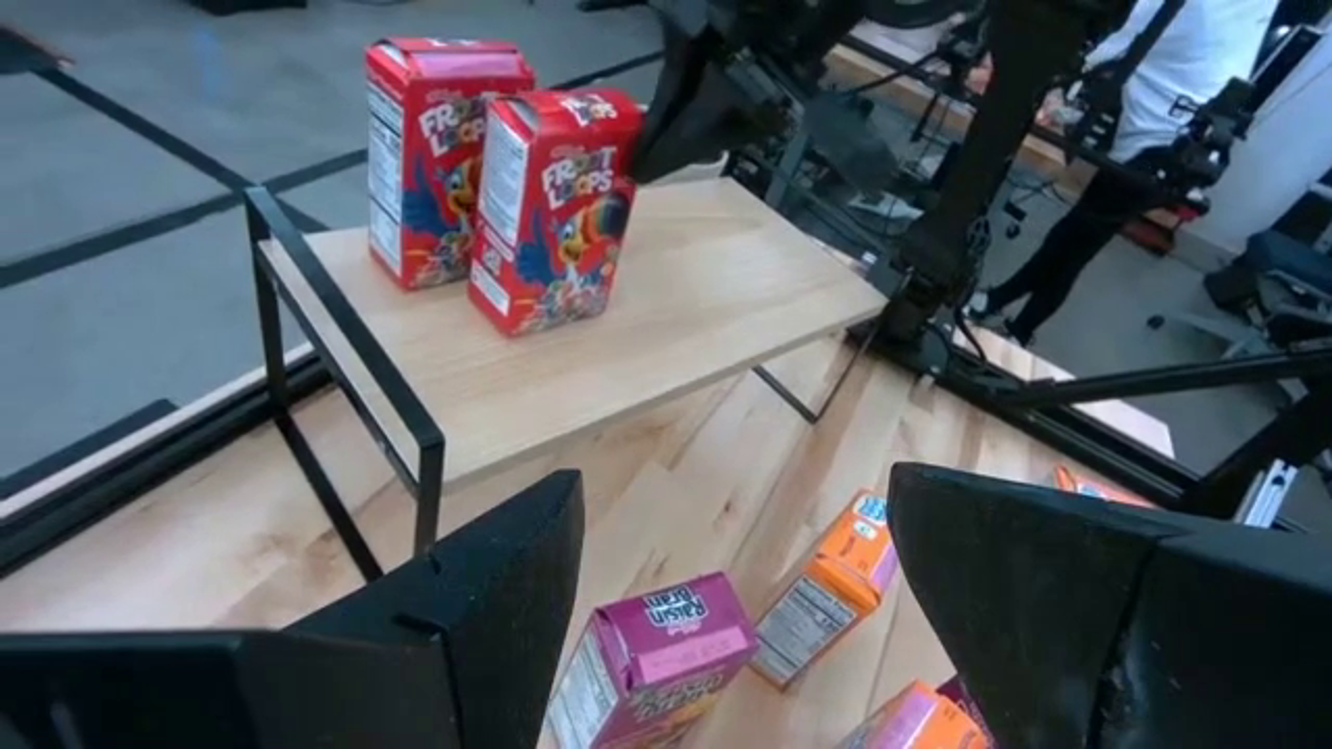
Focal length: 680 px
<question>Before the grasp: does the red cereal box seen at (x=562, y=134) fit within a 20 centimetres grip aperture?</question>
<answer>yes</answer>
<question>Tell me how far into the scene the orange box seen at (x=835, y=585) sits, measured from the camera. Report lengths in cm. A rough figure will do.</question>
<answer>Roughly 36 centimetres from the viewpoint.</answer>
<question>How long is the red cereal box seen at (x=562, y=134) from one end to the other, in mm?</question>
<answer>close to 130 millimetres</answer>
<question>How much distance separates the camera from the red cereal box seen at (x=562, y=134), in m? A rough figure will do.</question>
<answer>That's 0.32 metres.</answer>
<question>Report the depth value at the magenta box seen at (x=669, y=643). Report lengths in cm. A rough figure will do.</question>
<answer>The depth is 30 centimetres.</answer>
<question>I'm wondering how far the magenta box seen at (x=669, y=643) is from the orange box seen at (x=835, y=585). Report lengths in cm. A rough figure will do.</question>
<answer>I get 11 centimetres.</answer>
